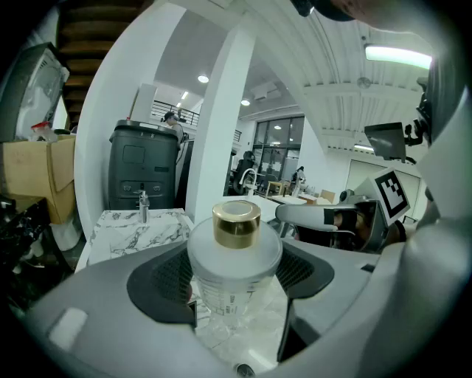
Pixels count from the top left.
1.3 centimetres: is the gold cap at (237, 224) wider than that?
Yes
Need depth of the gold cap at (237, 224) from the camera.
About 5.6 centimetres
